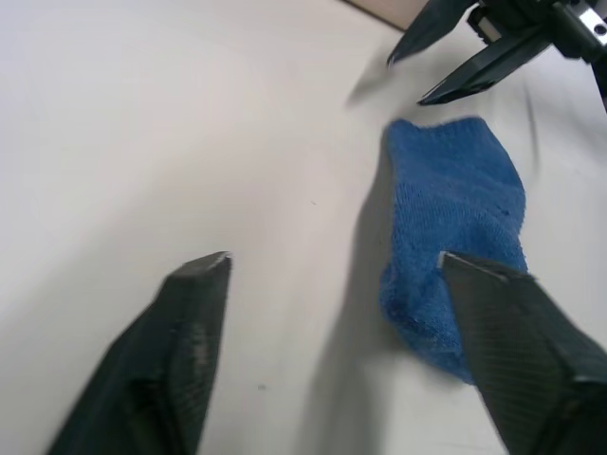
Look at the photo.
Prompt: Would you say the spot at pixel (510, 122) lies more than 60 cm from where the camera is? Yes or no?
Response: No

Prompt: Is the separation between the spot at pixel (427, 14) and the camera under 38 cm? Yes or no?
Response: Yes

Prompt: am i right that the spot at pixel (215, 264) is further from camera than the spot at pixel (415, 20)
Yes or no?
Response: No

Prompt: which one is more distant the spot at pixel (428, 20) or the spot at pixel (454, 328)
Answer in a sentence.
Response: The spot at pixel (428, 20) is more distant.

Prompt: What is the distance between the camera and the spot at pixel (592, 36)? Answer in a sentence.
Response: I'd say 17.9 cm.

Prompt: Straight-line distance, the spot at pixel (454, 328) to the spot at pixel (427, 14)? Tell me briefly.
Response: 16.2 cm or so.

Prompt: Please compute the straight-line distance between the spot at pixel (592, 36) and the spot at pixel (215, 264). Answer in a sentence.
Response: That's roughly 20.8 cm.

